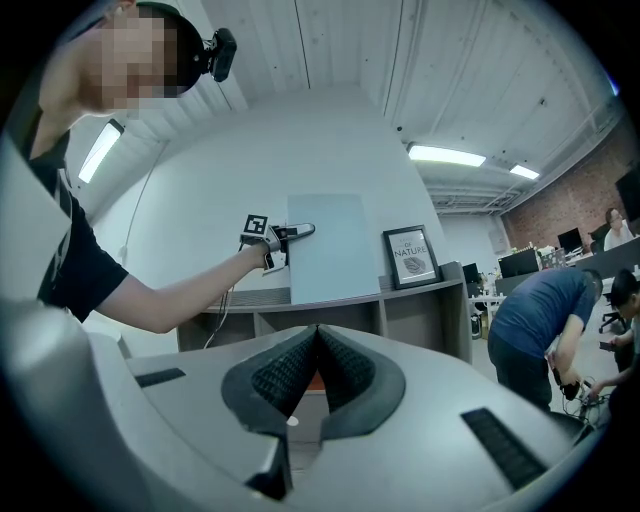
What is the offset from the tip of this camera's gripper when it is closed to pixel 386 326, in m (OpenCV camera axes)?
(0.162, 0.118, 0.211)

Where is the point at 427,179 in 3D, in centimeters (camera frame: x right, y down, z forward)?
(176.0, -122.5, 202.3)

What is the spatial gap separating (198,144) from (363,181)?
51.52 inches

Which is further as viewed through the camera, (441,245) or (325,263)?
(441,245)

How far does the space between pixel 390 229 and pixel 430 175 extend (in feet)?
7.82

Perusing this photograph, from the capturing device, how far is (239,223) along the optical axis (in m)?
0.58

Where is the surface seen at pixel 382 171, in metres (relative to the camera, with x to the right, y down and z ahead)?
(0.274, -0.364, 0.589)

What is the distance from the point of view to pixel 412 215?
0.52 metres

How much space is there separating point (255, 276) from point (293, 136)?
2.508 feet

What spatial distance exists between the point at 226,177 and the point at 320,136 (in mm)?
544

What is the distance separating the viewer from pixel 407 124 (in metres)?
1.23

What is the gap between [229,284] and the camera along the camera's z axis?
329mm

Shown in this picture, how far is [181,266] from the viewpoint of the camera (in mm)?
561

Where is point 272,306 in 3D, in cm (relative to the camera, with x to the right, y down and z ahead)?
(-12.4, 13.6, 36.9)

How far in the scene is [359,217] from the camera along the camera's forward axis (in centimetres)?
44.4

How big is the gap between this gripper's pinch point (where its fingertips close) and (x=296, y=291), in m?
0.27

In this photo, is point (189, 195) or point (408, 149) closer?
point (189, 195)

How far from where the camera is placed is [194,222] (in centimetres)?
61.5

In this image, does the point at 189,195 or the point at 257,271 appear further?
the point at 189,195

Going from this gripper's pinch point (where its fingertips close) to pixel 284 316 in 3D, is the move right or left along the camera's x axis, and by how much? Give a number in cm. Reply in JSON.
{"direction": "left", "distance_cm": 11.0}

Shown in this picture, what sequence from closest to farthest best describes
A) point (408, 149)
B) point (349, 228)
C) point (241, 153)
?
point (349, 228) < point (241, 153) < point (408, 149)

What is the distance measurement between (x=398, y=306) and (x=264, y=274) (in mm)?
426

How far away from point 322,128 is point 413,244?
0.78 meters

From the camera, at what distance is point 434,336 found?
40.8 cm

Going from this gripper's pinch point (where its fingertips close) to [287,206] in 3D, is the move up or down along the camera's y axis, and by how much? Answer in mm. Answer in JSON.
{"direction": "up", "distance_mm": 194}

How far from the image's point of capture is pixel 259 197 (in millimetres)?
605

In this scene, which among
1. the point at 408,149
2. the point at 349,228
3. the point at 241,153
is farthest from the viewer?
the point at 408,149
